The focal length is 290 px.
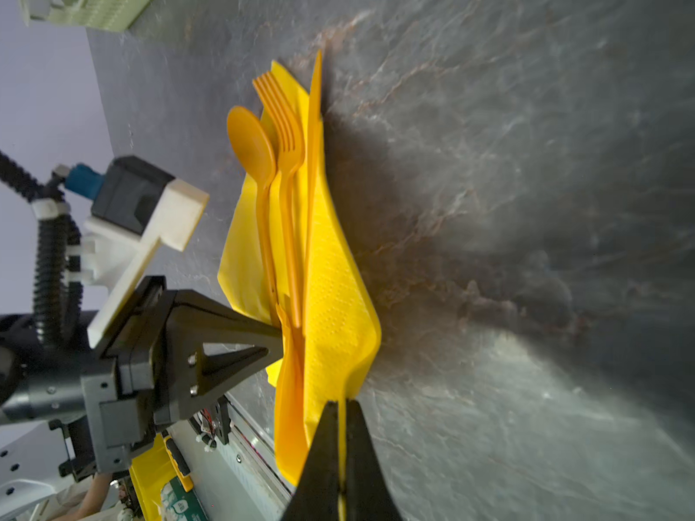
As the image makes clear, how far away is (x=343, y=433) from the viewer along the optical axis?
78 millimetres

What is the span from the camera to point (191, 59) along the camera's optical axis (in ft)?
0.753

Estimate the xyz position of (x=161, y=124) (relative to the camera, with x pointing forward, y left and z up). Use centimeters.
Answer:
(31.1, 20.5, 14.0)

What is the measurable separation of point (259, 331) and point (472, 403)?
12.9 centimetres

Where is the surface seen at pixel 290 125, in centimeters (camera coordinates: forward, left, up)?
(15.9, 3.2, 7.0)

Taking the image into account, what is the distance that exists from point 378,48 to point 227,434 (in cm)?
42.7

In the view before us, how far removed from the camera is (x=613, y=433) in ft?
0.314

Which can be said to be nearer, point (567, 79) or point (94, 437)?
point (567, 79)

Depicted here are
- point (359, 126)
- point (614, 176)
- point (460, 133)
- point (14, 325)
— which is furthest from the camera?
point (14, 325)

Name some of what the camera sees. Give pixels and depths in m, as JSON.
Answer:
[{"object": "napkin", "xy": [333, 293], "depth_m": 0.119}]

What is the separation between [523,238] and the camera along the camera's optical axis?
10.0cm

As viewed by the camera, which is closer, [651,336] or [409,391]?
[651,336]

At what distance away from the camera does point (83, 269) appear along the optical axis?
147mm

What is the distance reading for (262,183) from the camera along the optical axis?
7.17 inches

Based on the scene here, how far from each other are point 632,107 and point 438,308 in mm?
84

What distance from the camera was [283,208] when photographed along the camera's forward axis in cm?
17.1

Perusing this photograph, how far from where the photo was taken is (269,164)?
17.3cm

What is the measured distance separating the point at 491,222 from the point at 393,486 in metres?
0.157
